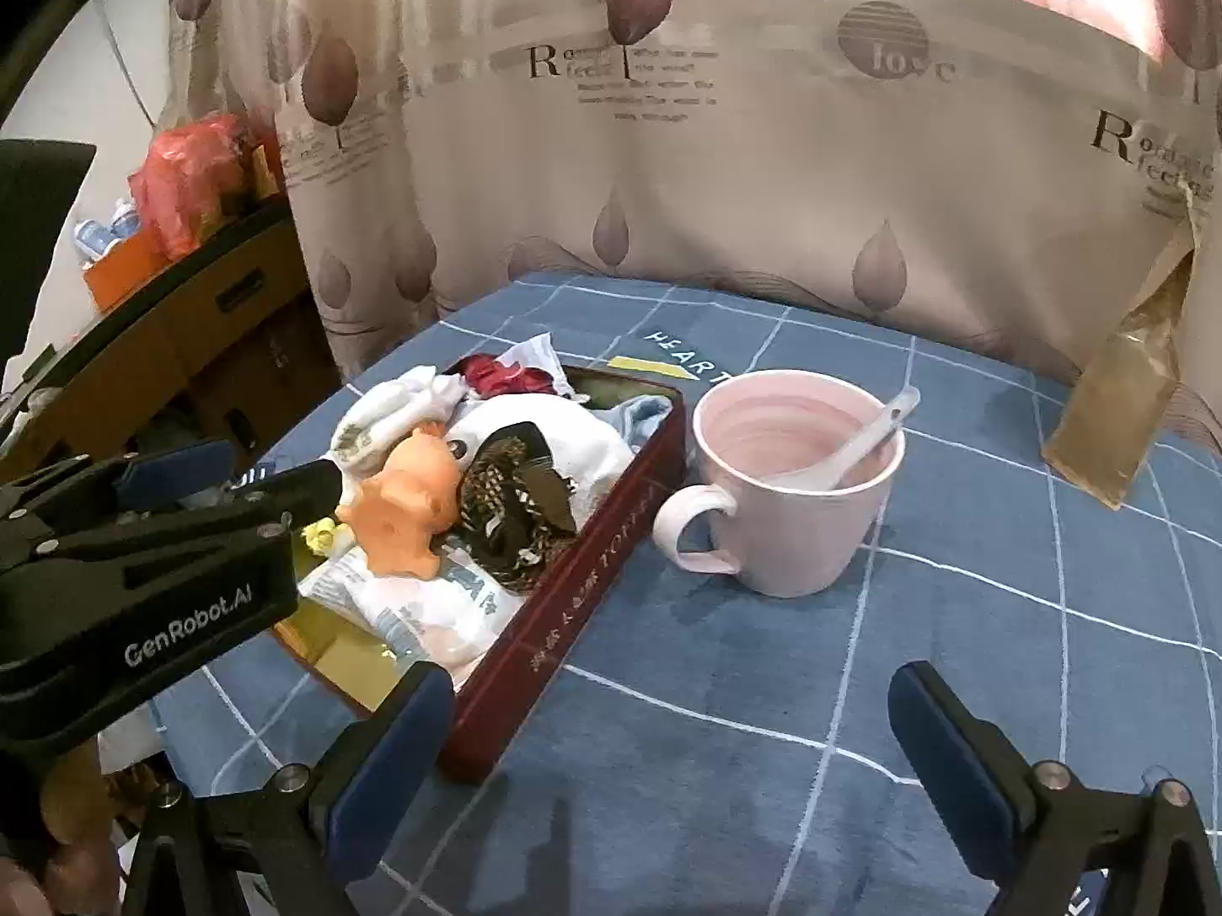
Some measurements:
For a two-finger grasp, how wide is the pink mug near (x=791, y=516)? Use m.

Around 0.085 m, I'd say.

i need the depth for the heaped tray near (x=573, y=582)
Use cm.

Around 21.8 cm.

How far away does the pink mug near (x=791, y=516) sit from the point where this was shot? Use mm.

Roughly 202 mm from the viewpoint.

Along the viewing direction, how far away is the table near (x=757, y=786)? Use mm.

It's roughly 181 mm from the lens.

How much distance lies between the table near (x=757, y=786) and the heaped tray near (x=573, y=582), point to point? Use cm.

Around 11.4 cm, point to point.

